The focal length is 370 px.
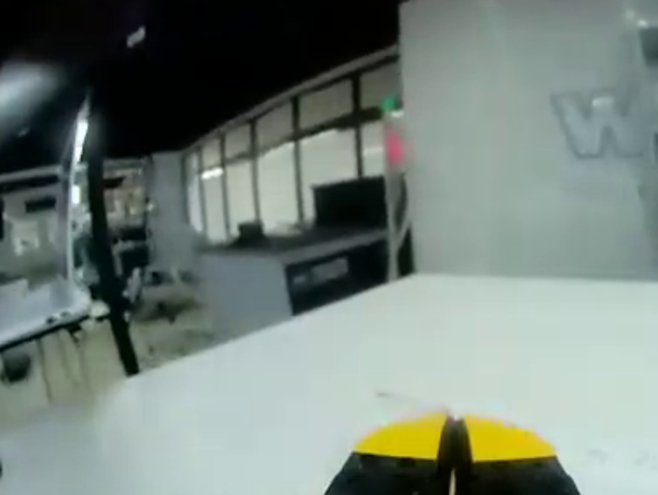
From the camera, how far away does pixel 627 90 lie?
1708mm

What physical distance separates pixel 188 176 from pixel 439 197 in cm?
398.5

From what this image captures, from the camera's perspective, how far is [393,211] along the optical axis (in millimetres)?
2715

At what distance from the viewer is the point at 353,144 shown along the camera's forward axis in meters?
3.810

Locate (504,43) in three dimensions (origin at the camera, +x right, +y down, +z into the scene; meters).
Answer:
(1.188, -1.541, 2.225)

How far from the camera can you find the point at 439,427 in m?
0.094

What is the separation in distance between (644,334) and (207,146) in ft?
18.544

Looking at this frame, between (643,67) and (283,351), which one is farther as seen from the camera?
(643,67)

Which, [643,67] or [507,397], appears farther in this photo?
[643,67]

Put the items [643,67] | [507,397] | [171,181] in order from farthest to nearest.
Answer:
[171,181] → [643,67] → [507,397]

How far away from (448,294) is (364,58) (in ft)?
10.825

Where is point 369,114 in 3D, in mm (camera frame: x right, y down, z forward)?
(361, -1347, 3629)

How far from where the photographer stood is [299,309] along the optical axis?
2.176 meters

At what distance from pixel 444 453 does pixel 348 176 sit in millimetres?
3915

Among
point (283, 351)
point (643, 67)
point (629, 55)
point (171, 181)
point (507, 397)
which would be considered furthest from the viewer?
point (171, 181)

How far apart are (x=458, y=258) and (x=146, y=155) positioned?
14.645 ft

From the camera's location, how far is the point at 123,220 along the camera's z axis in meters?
4.474

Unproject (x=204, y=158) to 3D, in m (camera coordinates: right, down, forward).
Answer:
(-1.959, -1.293, 5.356)

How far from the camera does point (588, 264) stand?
6.738 feet

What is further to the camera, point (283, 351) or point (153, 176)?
point (153, 176)

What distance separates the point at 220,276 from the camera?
2575 mm

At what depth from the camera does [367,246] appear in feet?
8.552

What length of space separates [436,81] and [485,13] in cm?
67.5
